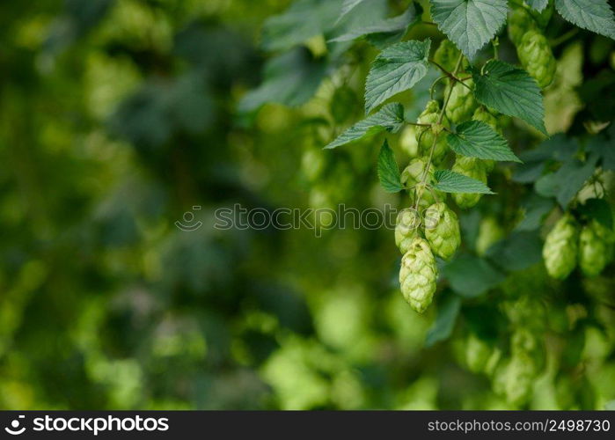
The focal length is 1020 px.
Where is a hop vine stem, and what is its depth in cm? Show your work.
Position in the image: (435, 136)
Opposite edges: (414, 209), (460, 54)
Size in pixels = √((460 − 414)² + (209 − 54)²) = 162 px
True size ≈ 8.6 cm
Distance from the camera = focal length × true size ÷ size in pixels = 1020 × 8.6 ÷ 162 = 54.1 cm
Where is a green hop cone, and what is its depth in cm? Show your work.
Position in the image: (418, 275)
Opposite edges: (418, 238), (419, 312)
Size in pixels = √((419 − 418)² + (312 − 238)²) = 74 px
True size ≈ 3.9 cm
Distance from the camera = focal length × true size ÷ size in pixels = 1020 × 3.9 ÷ 74 = 53.8 cm
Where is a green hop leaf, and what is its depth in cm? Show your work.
Position in the image: (373, 125)
Opposite edges: (325, 147), (403, 112)
Size in pixels = √((403 − 325)² + (147 − 112)²) = 85 px
True size ≈ 4.6 cm
Distance from the camera = focal length × true size ÷ size in pixels = 1020 × 4.6 ÷ 85 = 55.2 cm
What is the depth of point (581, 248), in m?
0.657
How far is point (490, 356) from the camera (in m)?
0.748
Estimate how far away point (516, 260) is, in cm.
69.7
